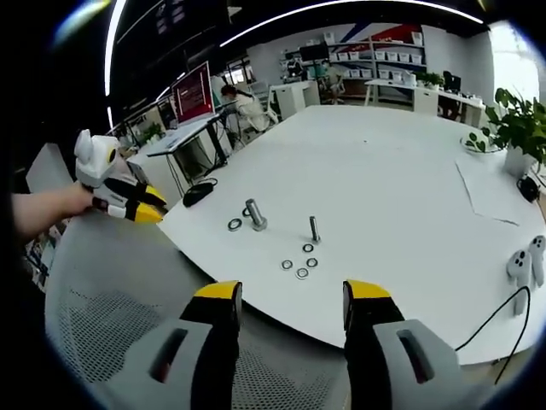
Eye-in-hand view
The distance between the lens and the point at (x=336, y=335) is 0.187 meters.
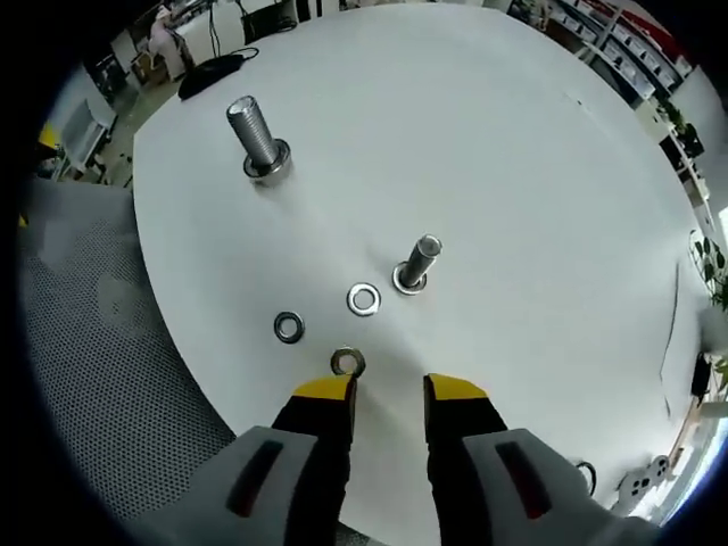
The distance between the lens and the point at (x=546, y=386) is 0.126 meters.
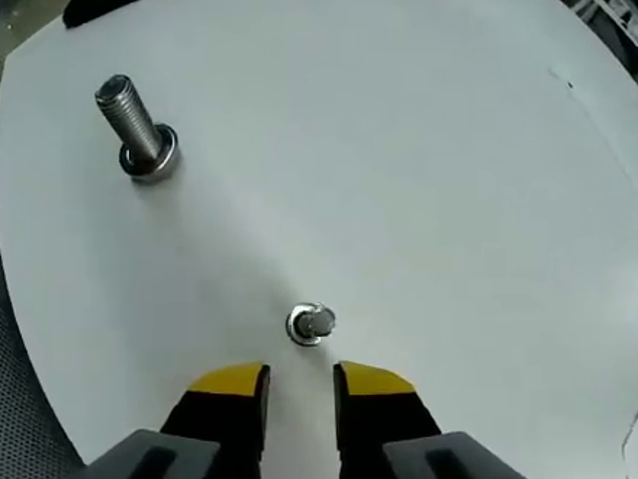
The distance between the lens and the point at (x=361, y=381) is 0.095 meters.
